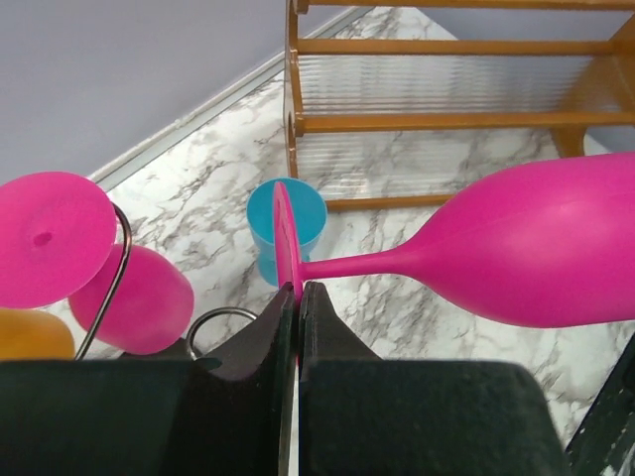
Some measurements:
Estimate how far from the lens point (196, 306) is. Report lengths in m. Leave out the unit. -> 0.524
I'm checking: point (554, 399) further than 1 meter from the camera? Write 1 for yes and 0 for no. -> 0
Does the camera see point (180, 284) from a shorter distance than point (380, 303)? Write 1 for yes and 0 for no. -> 1
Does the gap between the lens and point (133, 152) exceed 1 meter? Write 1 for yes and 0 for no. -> 0
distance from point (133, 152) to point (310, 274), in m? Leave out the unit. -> 0.551
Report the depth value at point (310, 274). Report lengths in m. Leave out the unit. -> 0.157
